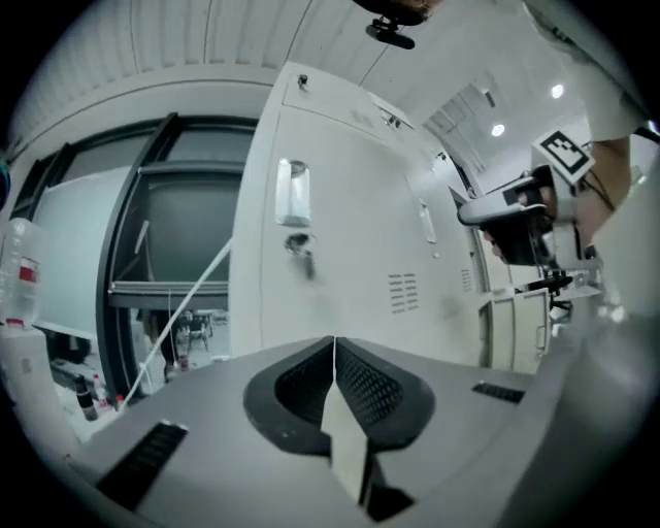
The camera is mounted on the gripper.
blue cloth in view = NO
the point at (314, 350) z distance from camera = 9cm
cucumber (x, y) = can't see any cucumber
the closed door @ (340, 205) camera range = 21cm
